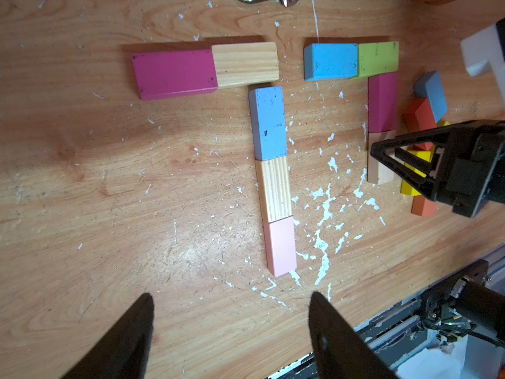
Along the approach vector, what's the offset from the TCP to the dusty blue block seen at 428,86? 22.8 centimeters
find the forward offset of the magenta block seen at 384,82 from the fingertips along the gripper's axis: 20.0 centimeters
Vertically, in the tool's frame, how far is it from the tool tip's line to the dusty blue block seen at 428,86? up by 7.0 centimeters
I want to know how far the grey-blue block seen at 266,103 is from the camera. 19.1 centimeters
